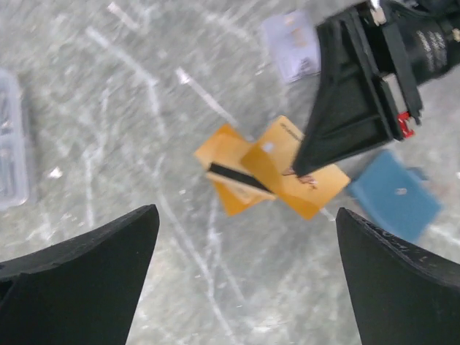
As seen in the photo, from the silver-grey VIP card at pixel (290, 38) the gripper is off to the left.
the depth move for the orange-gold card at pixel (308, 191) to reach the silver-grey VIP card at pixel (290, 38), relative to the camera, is farther
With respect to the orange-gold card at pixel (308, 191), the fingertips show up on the left side of the frame.
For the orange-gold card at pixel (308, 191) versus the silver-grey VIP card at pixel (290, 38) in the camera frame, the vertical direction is down.
